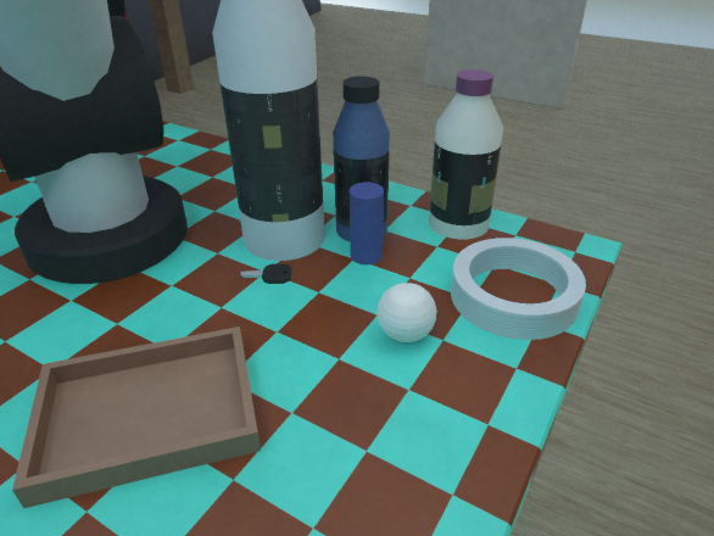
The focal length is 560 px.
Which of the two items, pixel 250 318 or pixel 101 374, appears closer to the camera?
pixel 101 374

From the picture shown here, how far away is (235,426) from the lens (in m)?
0.347

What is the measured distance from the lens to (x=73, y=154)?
1.400 feet

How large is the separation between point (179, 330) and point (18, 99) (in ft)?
0.641

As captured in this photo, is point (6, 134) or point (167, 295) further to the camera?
point (167, 295)

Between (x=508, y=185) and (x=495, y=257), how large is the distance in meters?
1.886

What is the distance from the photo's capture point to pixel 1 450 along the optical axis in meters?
0.339

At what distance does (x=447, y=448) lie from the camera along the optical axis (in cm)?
33.6

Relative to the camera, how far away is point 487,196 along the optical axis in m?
0.503

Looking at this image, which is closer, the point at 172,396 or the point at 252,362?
the point at 172,396

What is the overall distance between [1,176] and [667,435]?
1.371 metres

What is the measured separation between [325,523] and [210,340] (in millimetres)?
153

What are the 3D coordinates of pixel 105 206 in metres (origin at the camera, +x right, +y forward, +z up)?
(-0.209, 0.464, 0.051)

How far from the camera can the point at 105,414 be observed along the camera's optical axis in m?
0.356

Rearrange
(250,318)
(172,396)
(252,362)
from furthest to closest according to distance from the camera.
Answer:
(250,318)
(252,362)
(172,396)

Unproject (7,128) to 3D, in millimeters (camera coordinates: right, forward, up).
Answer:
(-242, 386, 97)

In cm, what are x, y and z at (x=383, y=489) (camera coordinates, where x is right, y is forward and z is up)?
(1.5, 31.5, -12.4)

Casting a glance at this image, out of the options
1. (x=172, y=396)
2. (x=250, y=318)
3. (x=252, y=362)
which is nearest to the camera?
(x=172, y=396)

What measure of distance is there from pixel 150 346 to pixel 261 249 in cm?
14.2

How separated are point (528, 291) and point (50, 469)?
1.170ft

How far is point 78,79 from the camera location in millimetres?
393

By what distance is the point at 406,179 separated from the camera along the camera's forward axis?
2315 mm

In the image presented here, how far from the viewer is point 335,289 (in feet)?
1.516
